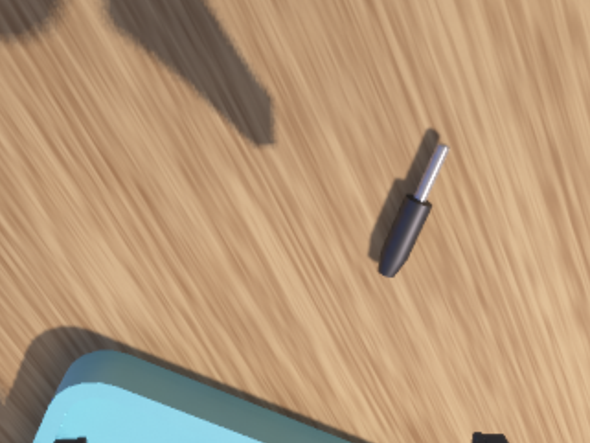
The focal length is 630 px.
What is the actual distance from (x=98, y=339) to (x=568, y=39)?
171 millimetres

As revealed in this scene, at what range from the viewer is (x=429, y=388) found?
220 millimetres

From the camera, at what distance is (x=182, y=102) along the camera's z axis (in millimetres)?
180

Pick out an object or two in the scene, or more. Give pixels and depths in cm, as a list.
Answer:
- plug [410,217]: 18.6 cm

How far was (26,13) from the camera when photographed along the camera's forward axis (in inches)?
6.70

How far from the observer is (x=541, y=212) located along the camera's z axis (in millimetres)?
196

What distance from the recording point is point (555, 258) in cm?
20.3

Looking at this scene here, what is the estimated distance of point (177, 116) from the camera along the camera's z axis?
0.596ft

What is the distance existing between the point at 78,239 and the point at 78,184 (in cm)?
1.8

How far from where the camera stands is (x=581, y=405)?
225 millimetres

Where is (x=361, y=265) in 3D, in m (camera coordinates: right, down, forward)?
(0.021, 0.014, 0.201)

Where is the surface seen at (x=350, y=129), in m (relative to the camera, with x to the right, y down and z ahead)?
(0.016, -0.027, 0.185)

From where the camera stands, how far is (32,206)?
0.19 meters
